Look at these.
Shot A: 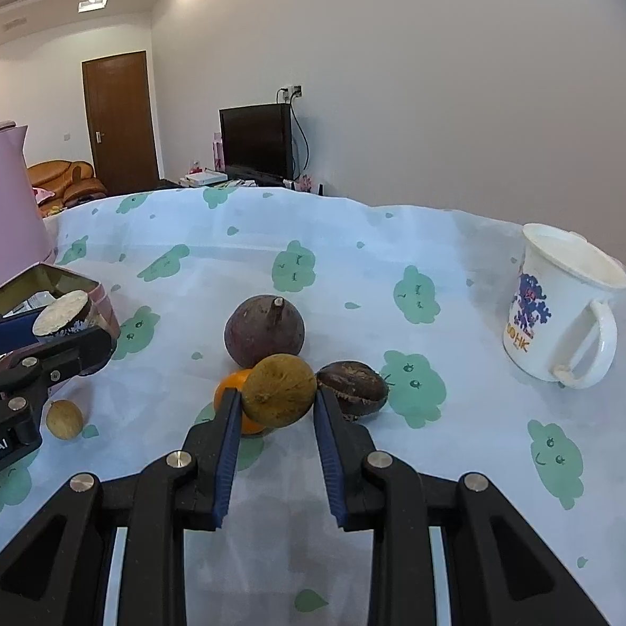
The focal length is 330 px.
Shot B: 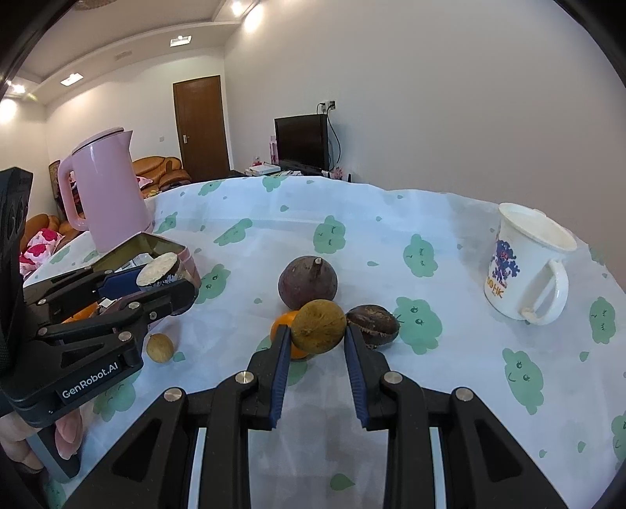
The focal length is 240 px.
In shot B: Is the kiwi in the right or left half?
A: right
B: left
B: left

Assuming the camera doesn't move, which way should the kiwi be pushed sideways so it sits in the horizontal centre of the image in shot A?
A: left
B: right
B: right

